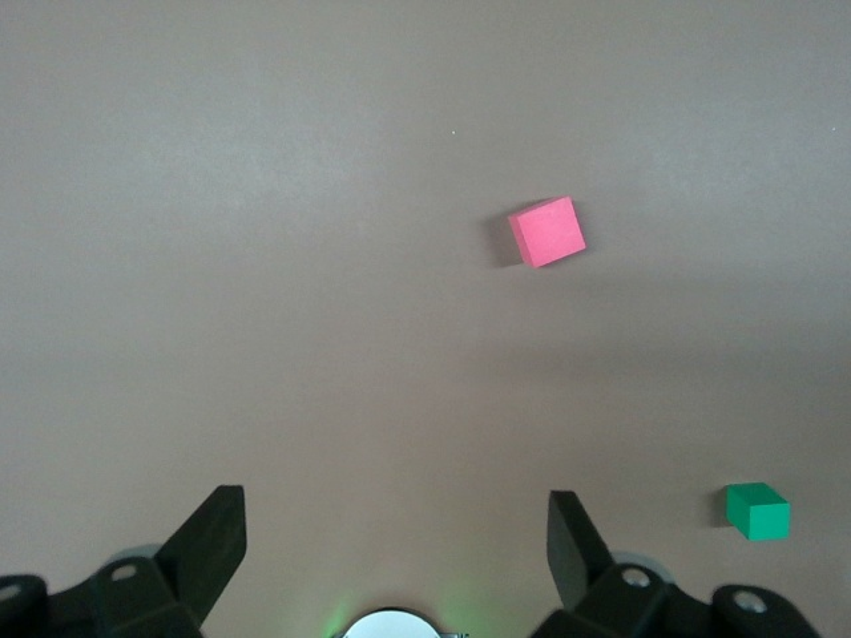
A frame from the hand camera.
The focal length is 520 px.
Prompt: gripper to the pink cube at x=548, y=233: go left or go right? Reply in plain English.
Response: Hmm, right.

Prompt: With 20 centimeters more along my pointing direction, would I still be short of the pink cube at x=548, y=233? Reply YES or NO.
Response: YES

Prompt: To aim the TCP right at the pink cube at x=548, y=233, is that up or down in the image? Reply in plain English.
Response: Go up to aim at the pink cube at x=548, y=233.

